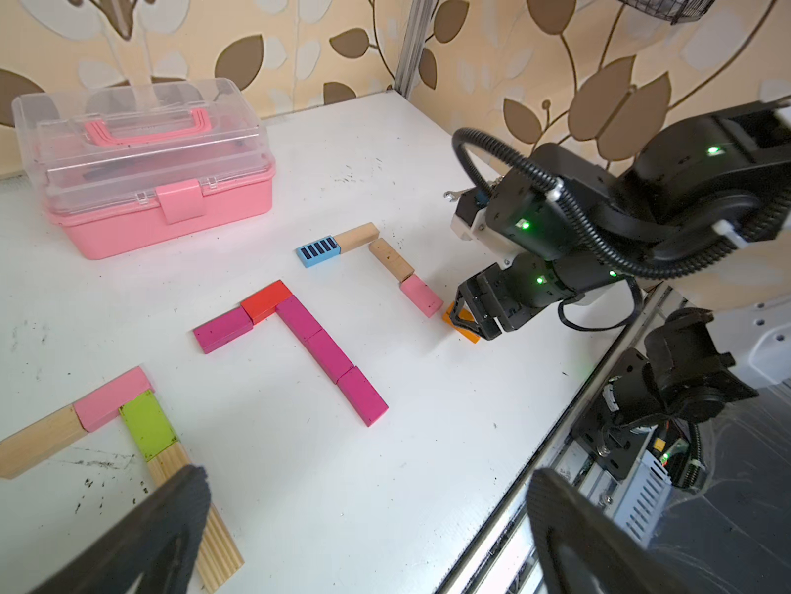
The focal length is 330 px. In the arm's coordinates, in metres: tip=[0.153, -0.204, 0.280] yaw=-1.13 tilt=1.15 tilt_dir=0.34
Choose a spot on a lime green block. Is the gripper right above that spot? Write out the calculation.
Lime green block: pixel (142, 413)
Where the gripper would land: (310, 547)
Error right in the picture ≈ -0.172 m
Error up in the picture ≈ 0.097 m
Picture right, in the arm's axes = (cos(yaw), sin(yaw)) = (cos(-1.13), sin(-1.13)) = (0.427, -0.904)
Picture up, in the arm's axes = (-sin(yaw), cos(yaw)) = (0.904, 0.427)
Move = error right * picture right + error up * picture up = -0.172 * (0.427, -0.904) + 0.097 * (0.904, 0.427) = (0.014, 0.197) m
New position = tip + move = (0.153, -0.204) + (0.014, 0.197) = (0.167, -0.007) m
Length of the move = sqrt(0.014^2 + 0.197^2) = 0.197 m
Lined up (within 0.02 m)? 0.197 >= 0.02, so no
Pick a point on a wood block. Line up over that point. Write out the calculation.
Wood block: pixel (56, 431)
Where the gripper would land: (310, 547)
Error right in the picture ≈ -0.238 m
Error up in the picture ≈ 0.078 m
Picture right, in the arm's axes = (cos(yaw), sin(yaw)) = (cos(-1.13), sin(-1.13)) = (0.427, -0.904)
Picture up, in the arm's axes = (-sin(yaw), cos(yaw)) = (0.904, 0.427)
Move = error right * picture right + error up * picture up = -0.238 * (0.427, -0.904) + 0.078 * (0.904, 0.427) = (-0.031, 0.248) m
New position = tip + move = (0.153, -0.204) + (-0.031, 0.248) = (0.122, 0.044) m
Length of the move = sqrt((-0.031)^2 + 0.248^2) = 0.250 m
Lined up to begin with (within 0.02 m)? 0.250 >= 0.02, so no
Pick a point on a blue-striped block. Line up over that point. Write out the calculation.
Blue-striped block: pixel (320, 250)
Where the gripper would land: (310, 547)
Error right in the picture ≈ -0.022 m, ignoring height (the point only appears right of the landing spot because of the viewpoint)
Error up in the picture ≈ 0.327 m
Picture right, in the arm's axes = (cos(yaw), sin(yaw)) = (cos(-1.13), sin(-1.13)) = (0.427, -0.904)
Picture up, in the arm's axes = (-sin(yaw), cos(yaw)) = (0.904, 0.427)
Move = error right * picture right + error up * picture up = -0.022 * (0.427, -0.904) + 0.327 * (0.904, 0.427) = (0.286, 0.160) m
New position = tip + move = (0.153, -0.204) + (0.286, 0.160) = (0.439, -0.044) m
Length of the move = sqrt(0.286^2 + 0.160^2) = 0.328 m
Lined up to begin with (within 0.02 m)? 0.328 >= 0.02, so no
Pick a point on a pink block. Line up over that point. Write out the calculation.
Pink block: pixel (96, 409)
Where the gripper would land: (310, 547)
Error right in the picture ≈ -0.213 m
Error up in the picture ≈ 0.098 m
Picture right, in the arm's axes = (cos(yaw), sin(yaw)) = (cos(-1.13), sin(-1.13)) = (0.427, -0.904)
Picture up, in the arm's axes = (-sin(yaw), cos(yaw)) = (0.904, 0.427)
Move = error right * picture right + error up * picture up = -0.213 * (0.427, -0.904) + 0.098 * (0.904, 0.427) = (-0.002, 0.234) m
New position = tip + move = (0.153, -0.204) + (-0.002, 0.234) = (0.151, 0.030) m
Length of the move = sqrt((-0.002)^2 + 0.234^2) = 0.234 m
Lined up to begin with (within 0.02 m)? 0.234 >= 0.02, so no
